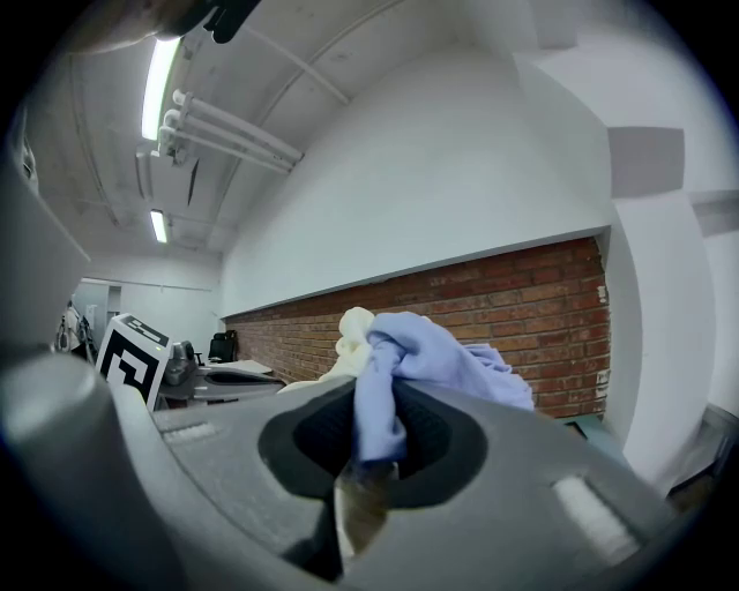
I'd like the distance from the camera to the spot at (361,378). Approximately 101 millimetres
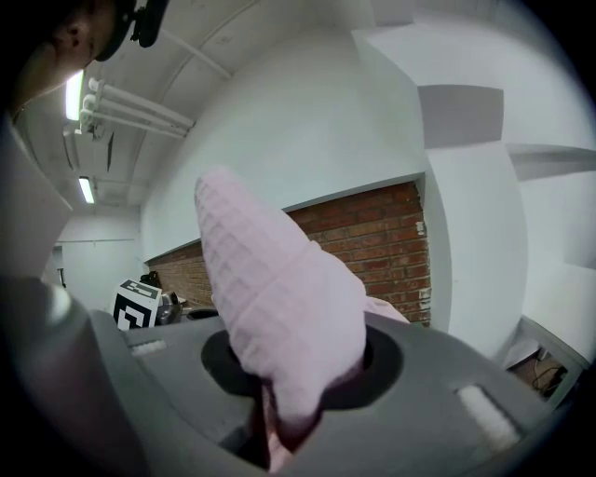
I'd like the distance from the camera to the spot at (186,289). Approximately 1437 millimetres
